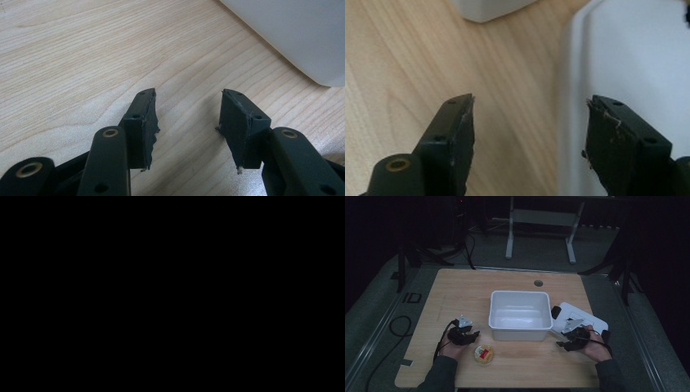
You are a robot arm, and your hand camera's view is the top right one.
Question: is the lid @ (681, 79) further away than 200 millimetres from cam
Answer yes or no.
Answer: No.

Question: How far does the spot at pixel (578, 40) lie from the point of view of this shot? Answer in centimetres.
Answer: 14.3

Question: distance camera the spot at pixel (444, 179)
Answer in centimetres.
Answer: 7.2

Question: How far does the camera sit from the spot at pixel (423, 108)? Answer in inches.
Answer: 5.5

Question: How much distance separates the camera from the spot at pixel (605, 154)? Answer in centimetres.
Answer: 8.7

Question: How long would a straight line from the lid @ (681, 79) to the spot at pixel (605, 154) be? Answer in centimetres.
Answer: 7.4

